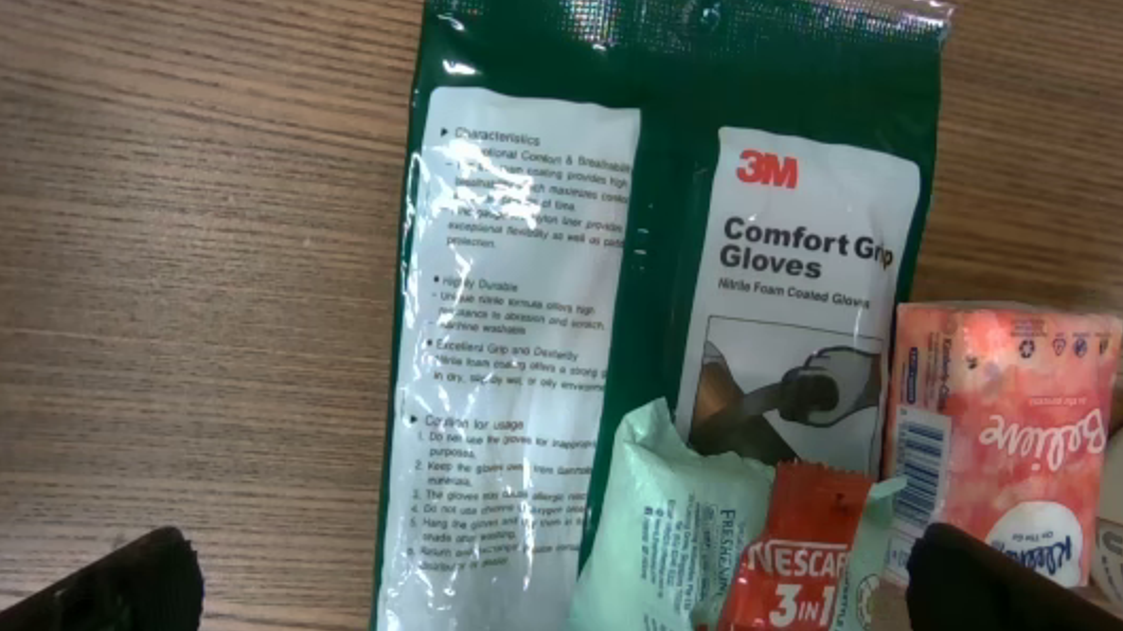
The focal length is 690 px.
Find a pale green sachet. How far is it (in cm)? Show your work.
Pixel: (647, 557)
Endpoints: (594, 548), (728, 586)
Apparent span = √((728 − 594)² + (586 − 548)²) = 139 px
Real span ≈ 3.1 cm
Depth = focal length × real span ÷ apparent span = 690 × 3.1 ÷ 139 = 15.4 cm
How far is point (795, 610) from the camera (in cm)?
13.9
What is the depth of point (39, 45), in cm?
16.1
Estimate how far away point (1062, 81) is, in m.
0.196
